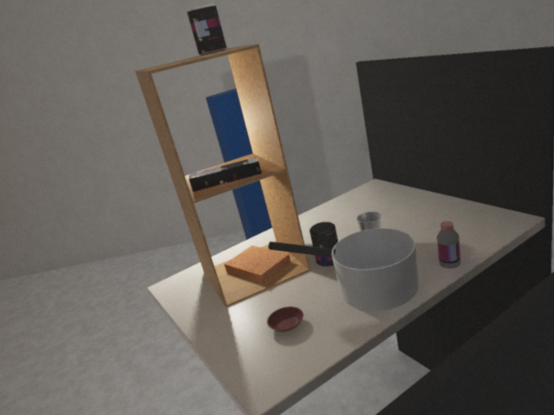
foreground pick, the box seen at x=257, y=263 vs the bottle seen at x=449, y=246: The bottle
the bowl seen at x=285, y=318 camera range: 3.5 feet
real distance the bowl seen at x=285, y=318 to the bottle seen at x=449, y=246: 1.4 feet
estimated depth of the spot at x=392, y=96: 5.1 feet
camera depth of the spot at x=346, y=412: 6.2 feet
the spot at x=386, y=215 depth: 4.8 feet
